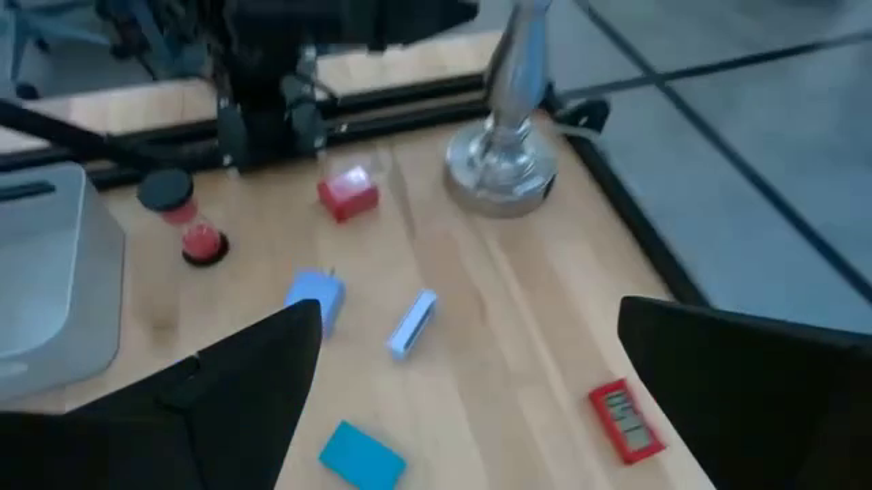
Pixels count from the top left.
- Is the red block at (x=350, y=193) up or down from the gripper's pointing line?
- In gripper coordinates, pointing straight at the red block at (x=350, y=193) requires the gripper to move down.
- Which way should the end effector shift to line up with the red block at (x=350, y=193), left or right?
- For the red block at (x=350, y=193), it's left.
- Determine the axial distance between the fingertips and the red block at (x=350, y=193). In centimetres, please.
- The red block at (x=350, y=193): 37.3 centimetres.
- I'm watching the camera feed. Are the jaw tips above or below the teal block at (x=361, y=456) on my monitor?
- The jaw tips appear above the teal block at (x=361, y=456) in the camera image.
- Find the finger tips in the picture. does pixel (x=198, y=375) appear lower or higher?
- In the picture, pixel (x=198, y=375) appears lower than the finger tips.
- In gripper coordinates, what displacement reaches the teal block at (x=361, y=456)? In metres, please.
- It's 0.068 metres left, 0.223 metres down and 0.168 metres forward.
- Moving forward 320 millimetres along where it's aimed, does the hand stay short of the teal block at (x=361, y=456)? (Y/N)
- N
